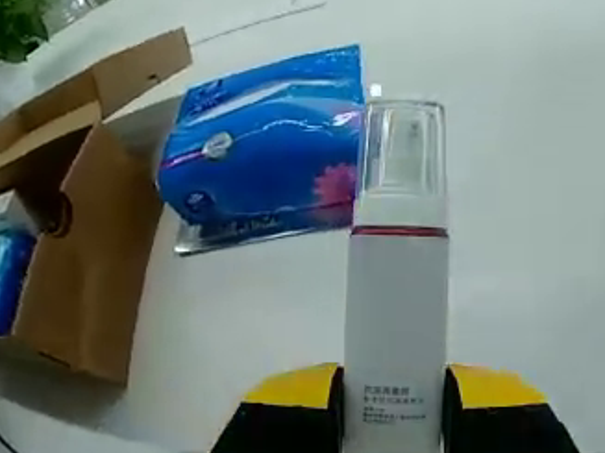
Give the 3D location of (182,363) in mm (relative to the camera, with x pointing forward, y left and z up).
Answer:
(217, 74, -81)

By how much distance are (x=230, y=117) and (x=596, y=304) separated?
0.225 metres

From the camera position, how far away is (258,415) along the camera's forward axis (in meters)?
0.084

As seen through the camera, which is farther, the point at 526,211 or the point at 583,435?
the point at 526,211

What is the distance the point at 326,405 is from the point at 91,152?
0.214m

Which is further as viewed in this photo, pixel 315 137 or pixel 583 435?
pixel 315 137

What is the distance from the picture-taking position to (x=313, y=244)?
230mm

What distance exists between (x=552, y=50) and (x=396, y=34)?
145 millimetres

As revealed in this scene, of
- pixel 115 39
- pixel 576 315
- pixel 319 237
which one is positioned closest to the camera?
pixel 576 315

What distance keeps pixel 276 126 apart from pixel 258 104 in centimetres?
2.2

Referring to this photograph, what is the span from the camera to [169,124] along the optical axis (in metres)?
0.364

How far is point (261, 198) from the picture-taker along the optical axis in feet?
0.741

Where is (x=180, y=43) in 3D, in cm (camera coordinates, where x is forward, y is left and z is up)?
(32.6, 12.2, 16.6)

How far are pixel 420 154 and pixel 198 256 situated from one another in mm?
186

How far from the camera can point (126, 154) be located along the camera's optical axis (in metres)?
0.256

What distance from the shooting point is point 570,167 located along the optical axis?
195 mm

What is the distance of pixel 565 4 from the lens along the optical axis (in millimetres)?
284

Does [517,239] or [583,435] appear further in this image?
[517,239]

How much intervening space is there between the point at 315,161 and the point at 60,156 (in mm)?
209

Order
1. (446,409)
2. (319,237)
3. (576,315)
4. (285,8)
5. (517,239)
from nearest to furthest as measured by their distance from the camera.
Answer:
(446,409) < (576,315) < (517,239) < (319,237) < (285,8)

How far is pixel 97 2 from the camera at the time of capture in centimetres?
396.1

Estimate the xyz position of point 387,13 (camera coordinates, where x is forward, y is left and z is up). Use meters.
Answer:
(0.355, -0.081, 0.221)

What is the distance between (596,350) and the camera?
5.51 inches
